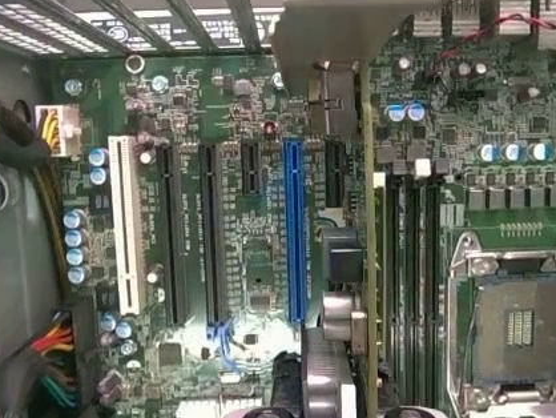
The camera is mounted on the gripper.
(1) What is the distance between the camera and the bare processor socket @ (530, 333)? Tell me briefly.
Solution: In this image, the depth of the bare processor socket @ (530, 333) is roughly 0.267m.
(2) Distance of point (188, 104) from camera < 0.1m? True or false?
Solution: false
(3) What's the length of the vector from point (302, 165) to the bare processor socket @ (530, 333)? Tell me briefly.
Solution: Between point (302, 165) and the bare processor socket @ (530, 333), the distance is 0.148m.
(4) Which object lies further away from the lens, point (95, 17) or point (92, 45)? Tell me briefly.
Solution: Ranking point (95, 17) and point (92, 45) by depth, the farther comes out as point (92, 45).
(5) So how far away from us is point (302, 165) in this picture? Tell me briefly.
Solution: The depth of point (302, 165) is 0.258m.
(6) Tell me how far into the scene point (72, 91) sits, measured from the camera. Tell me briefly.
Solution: The depth of point (72, 91) is 0.258m.
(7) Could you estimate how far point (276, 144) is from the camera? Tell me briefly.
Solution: The depth of point (276, 144) is 0.259m.
